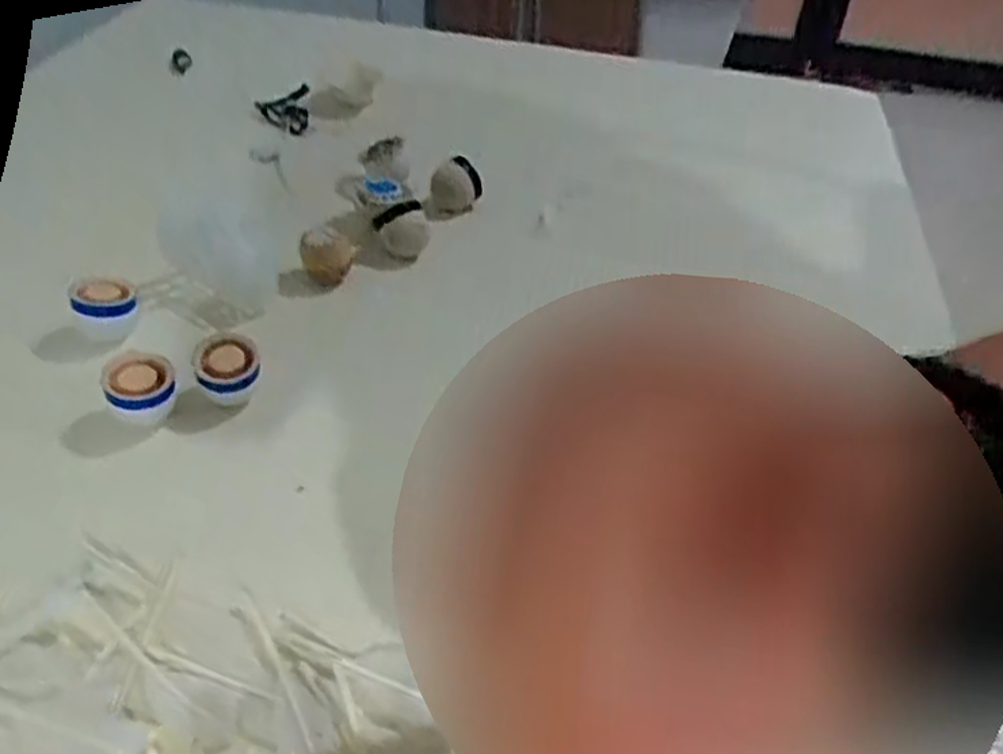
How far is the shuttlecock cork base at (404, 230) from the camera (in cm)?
44.4
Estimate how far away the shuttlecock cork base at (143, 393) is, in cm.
34.3
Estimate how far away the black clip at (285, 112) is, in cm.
55.3
